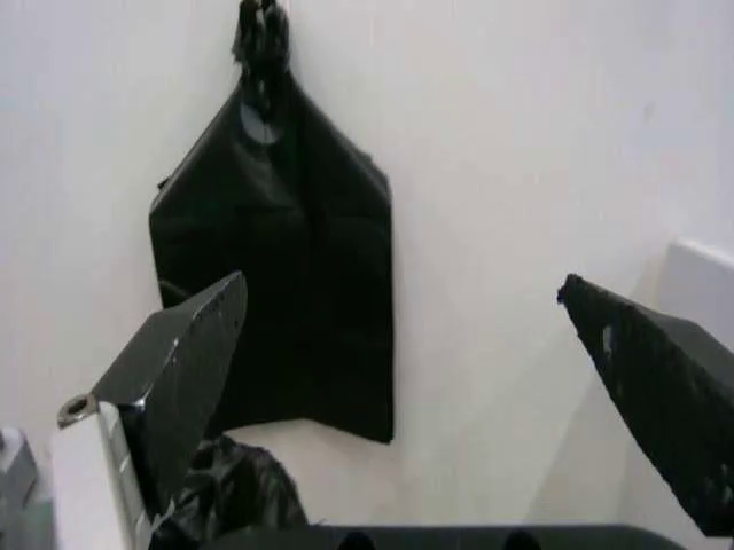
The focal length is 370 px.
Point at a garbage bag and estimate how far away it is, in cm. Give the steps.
Position in the image: (273, 199)
Edges: (150, 224), (390, 219)
Size in the image = √((390 − 150)² + (224 − 219)²) = 240 px
Actual size ≈ 29.6 cm
Depth = focal length × actual size / size in the image = 370 × 29.6 / 240 = 45.6 cm
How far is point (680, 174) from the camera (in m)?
0.448
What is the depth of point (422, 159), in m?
0.466
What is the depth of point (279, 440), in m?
0.571
